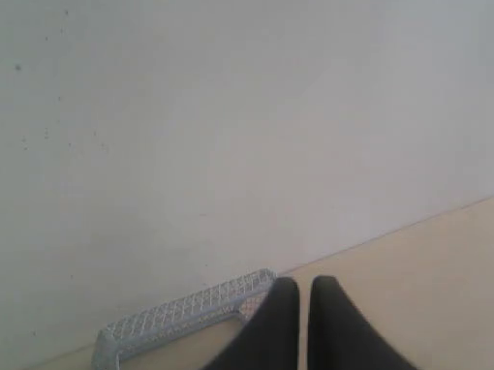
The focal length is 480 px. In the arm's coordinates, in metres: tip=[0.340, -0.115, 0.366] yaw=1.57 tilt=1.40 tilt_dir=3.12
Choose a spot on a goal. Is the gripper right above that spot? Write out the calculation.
Goal: pixel (181, 314)
Going straight down, the gripper lands: below the image
Error right in the image ≈ -0.105 m
Error up in the image ≈ 0.287 m
Image right, in the arm's axes = (cos(yaw), sin(yaw)) = (cos(1.57), sin(1.57)) = (0.001, 1.000)
Image up, in the arm's axes = (-sin(yaw), cos(yaw)) = (-1.000, 0.001)
Move = error right * image right + error up * image up = -0.105 * (0.001, 1.000) + 0.287 * (-1.000, 0.001) = (-0.287, -0.105) m
Goal = tip + move = (0.340, -0.115) + (-0.287, -0.105) = (0.053, -0.220) m
Distance to move = sqrt((-0.287)^2 + (-0.105)^2) = 0.306 m
Lined up (within 0.02 m)? 0.306 >= 0.02, so no
